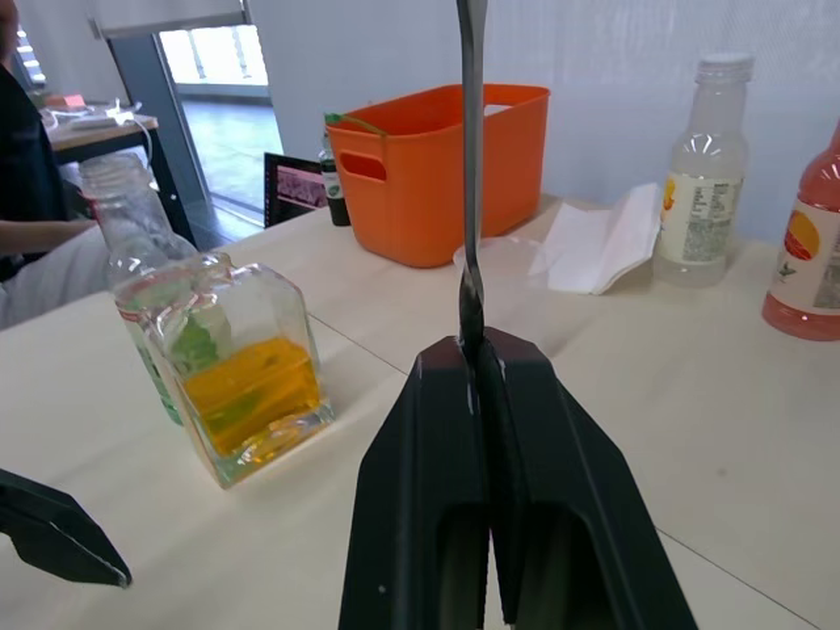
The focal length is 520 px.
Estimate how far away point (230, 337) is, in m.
0.310
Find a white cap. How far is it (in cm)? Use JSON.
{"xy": [718, 66], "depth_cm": 39.7}
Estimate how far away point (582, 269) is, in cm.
50.9
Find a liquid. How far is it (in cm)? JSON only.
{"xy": [252, 399], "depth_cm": 32.5}
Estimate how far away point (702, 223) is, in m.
0.447
